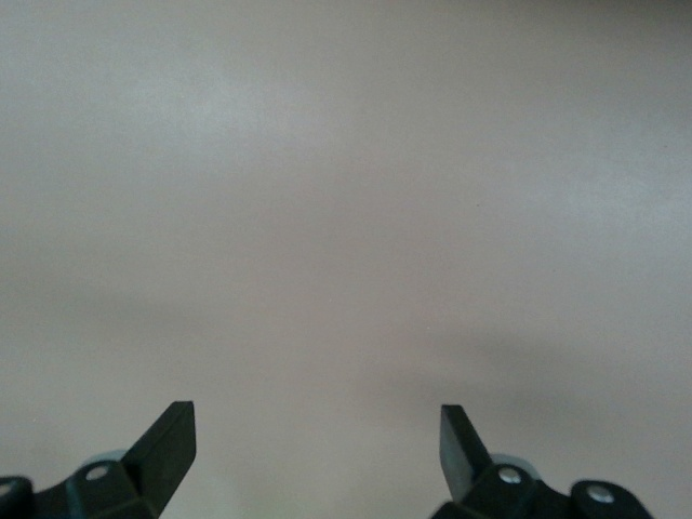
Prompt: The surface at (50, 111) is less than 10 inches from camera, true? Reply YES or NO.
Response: NO

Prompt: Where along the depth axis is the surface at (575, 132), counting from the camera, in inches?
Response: 19.9

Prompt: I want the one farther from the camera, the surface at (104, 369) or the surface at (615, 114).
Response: surface at (104, 369)

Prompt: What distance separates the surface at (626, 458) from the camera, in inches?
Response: 22.1

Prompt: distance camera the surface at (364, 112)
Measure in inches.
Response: 20.2

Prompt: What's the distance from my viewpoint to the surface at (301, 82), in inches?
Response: 20.2

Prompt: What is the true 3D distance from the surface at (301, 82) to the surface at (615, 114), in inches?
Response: 15.1

